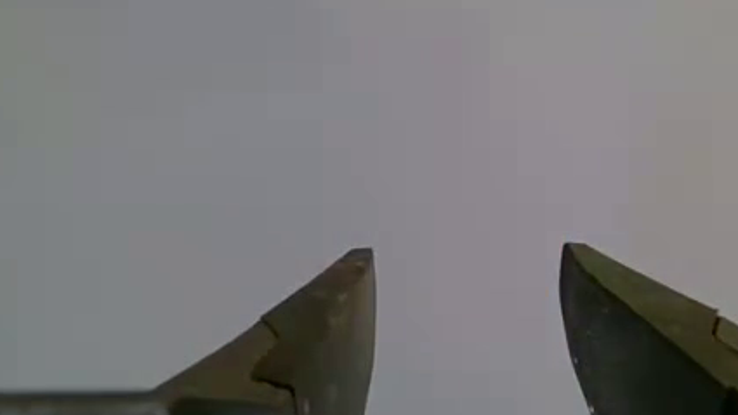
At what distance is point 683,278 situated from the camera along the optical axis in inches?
9.89

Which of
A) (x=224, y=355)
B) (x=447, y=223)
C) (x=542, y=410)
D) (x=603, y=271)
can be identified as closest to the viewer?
(x=224, y=355)

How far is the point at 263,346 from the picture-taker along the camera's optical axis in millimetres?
69

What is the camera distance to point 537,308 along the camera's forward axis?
25.6 centimetres

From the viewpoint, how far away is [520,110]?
0.30 metres

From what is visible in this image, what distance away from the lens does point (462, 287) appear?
264 mm

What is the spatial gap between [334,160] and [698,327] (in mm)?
241

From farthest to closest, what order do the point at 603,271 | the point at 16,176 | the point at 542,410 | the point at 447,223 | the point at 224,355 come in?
the point at 16,176 > the point at 447,223 > the point at 542,410 > the point at 603,271 > the point at 224,355

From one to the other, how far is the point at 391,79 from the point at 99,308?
0.626ft

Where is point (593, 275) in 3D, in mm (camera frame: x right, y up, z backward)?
(36, -11, -88)

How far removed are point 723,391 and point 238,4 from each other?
1.147 feet

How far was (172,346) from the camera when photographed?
0.896 ft

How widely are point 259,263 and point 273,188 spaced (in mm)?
41

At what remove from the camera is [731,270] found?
0.25 meters

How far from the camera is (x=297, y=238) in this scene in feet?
0.94

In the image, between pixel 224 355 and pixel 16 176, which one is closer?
pixel 224 355

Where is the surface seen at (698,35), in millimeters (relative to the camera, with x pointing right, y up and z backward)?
(185, 96, -299)

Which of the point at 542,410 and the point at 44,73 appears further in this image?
the point at 44,73

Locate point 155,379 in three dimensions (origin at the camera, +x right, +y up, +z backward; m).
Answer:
(-0.098, -0.079, -0.269)

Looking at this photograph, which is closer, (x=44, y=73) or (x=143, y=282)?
(x=143, y=282)

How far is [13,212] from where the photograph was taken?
0.31 m

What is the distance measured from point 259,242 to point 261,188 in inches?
1.17
